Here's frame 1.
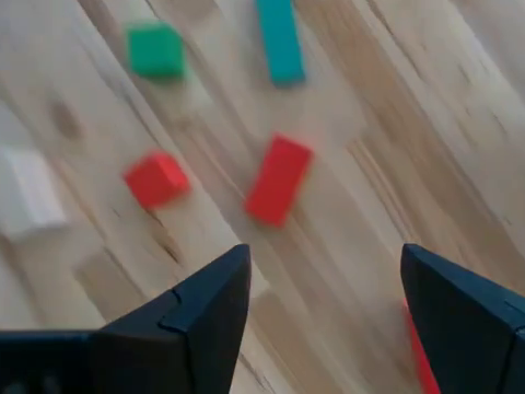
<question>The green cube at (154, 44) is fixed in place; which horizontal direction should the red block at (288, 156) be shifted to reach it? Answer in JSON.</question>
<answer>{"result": "left"}</answer>
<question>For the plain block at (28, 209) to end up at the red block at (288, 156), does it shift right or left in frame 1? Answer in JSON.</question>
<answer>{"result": "right"}</answer>
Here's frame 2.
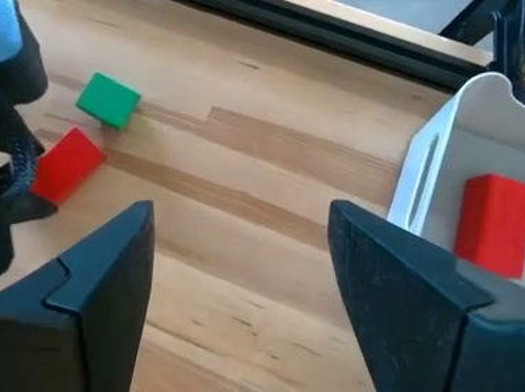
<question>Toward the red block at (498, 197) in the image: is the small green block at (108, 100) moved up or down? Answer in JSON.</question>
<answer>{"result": "down"}</answer>
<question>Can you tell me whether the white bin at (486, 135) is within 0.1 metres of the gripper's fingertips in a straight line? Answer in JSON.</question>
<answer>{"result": false}</answer>
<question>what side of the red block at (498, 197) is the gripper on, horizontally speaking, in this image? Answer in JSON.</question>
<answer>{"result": "left"}</answer>
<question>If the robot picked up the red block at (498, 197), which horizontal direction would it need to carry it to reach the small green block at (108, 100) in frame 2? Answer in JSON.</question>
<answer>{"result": "left"}</answer>
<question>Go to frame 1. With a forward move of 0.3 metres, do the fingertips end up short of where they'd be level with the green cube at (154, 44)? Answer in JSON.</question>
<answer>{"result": false}</answer>
